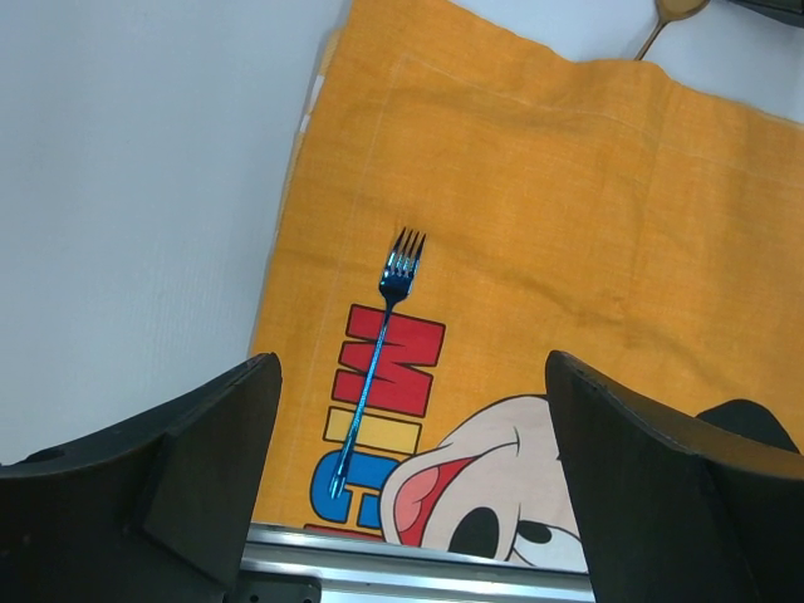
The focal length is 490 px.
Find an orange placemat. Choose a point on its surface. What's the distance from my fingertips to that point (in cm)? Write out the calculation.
Where the fingertips would meet: pixel (411, 365), depth ≈ 14.9 cm
Orange placemat: pixel (609, 212), depth ≈ 39.2 cm
Forward = object depth - fingertip depth = 39.2 - 14.9 = 24.3 cm
Right of the fingertips ≈ 16.1 cm
Down from the fingertips ≈ -9.1 cm
Straight-line distance = sqrt(forward^2 + right^2 + down^2) = sqrt(24.3^2 + 16.1^2 + (-9.1)^2) = 30.5 cm
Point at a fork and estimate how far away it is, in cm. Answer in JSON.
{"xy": [400, 269], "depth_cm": 37.1}
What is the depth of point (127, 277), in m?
0.346
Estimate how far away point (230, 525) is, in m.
0.110
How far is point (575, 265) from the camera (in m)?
0.391
